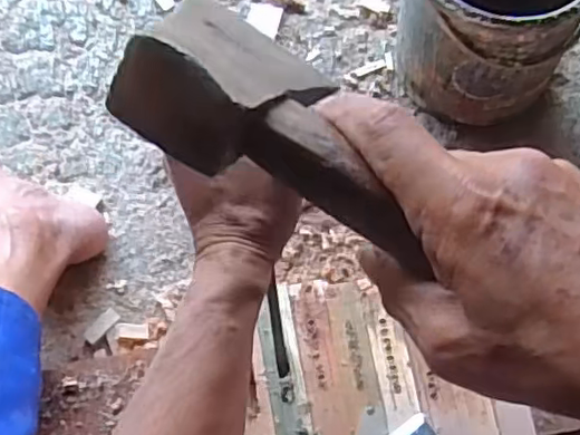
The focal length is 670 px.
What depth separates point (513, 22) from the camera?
1.898 ft

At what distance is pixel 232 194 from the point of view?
37.6 centimetres

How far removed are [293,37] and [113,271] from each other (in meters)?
0.335

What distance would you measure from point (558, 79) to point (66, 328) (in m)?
0.595

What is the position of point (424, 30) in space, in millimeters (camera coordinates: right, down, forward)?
(128, -174, 655)

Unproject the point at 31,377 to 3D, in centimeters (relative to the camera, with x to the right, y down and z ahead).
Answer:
(-19.7, 12.4, 51.7)

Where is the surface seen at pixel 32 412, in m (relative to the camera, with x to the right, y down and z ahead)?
(-0.188, 0.144, 0.494)

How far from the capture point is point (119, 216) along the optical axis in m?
0.732

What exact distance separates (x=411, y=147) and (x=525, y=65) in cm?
46.3

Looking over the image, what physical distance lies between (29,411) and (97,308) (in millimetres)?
206

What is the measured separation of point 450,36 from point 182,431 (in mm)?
448

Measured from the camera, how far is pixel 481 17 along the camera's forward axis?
0.582m

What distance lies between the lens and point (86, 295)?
27.46 inches

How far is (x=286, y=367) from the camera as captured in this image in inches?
20.98

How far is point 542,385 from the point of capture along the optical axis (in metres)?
0.205

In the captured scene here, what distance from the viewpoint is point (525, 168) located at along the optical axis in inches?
8.69

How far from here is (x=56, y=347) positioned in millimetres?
681
